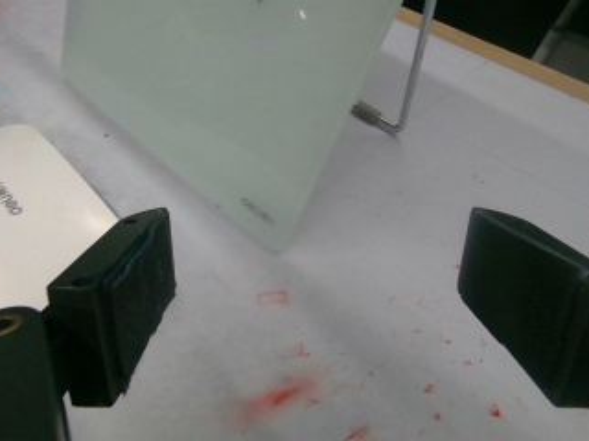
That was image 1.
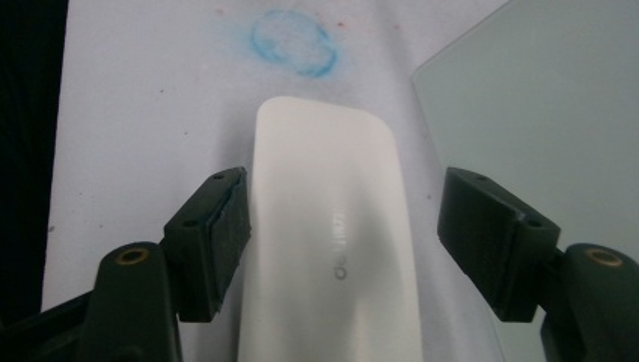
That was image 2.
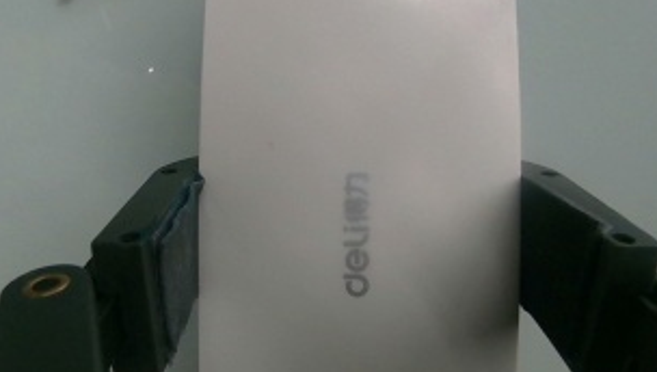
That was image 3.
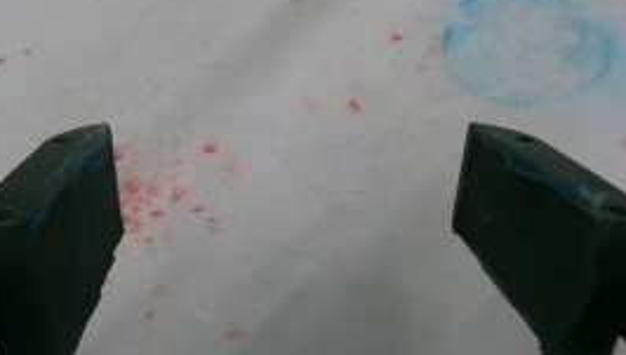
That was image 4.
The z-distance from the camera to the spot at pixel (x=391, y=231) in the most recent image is 5.3 in.
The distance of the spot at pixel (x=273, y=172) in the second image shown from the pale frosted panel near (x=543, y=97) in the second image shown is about 4.8 in.
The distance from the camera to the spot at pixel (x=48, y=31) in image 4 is 8.0 in.
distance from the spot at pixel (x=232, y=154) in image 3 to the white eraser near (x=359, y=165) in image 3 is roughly 1.0 in
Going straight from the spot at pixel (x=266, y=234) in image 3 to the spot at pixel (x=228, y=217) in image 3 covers 0.3 in.
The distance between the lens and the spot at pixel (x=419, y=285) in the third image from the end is 5.9 in.
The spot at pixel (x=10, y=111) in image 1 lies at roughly 9.7 in from the camera.
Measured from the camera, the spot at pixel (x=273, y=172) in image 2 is 4.9 in away.
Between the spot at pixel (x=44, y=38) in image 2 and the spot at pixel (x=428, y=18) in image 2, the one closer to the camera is the spot at pixel (x=44, y=38) in image 2.
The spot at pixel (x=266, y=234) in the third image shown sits 3.5 in from the camera.
